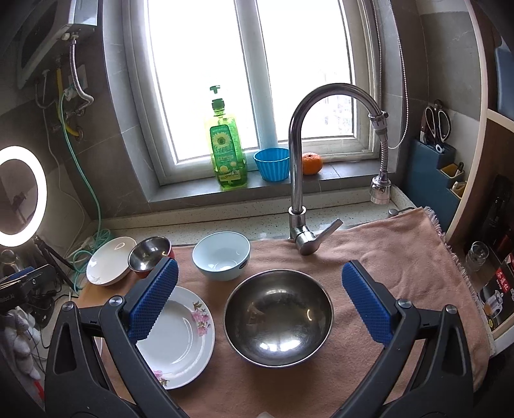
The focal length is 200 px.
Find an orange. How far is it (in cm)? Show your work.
Location: (311, 161)
Edge pixels: (312, 152), (312, 174)
Apparent size = 174 - 152 = 22 px
True size ≈ 6.2 cm
Distance = focal length · true size / apparent size = 200 · 6.2 / 22 = 56.4 cm
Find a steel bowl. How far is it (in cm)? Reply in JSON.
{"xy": [279, 314], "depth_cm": 25.1}
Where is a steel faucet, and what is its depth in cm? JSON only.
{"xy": [307, 243], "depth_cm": 36.7}
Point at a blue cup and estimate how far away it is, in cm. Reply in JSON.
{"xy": [266, 163], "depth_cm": 51.5}
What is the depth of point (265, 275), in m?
0.280
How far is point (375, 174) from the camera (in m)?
0.521
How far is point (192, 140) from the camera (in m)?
0.617
